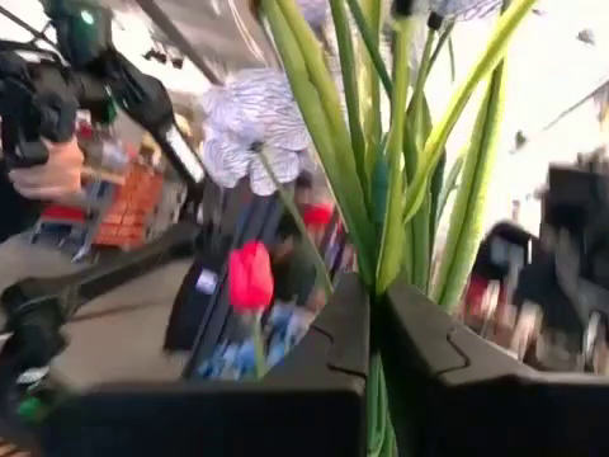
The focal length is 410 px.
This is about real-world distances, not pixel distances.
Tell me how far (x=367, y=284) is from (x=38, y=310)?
1.881 ft

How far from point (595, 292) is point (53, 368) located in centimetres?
65.4

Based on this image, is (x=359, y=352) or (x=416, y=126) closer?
(x=359, y=352)

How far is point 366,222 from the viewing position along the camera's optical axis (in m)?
0.102

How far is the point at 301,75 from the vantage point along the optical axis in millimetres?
96

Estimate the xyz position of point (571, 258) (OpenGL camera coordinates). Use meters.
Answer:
(0.228, -0.025, -0.337)

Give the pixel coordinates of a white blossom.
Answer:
[251,121]

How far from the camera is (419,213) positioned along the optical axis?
0.106m

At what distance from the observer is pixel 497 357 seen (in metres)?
0.062

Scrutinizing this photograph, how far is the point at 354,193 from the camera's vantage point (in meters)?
0.102

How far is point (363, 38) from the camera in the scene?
0.098 meters

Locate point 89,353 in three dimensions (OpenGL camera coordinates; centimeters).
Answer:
(-132.9, -77.5, -260.6)

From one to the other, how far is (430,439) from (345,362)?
0.058 ft

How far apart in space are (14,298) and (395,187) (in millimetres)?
607

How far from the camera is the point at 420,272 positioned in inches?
4.22

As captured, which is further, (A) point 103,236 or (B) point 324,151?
(A) point 103,236

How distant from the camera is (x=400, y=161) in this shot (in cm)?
10.0
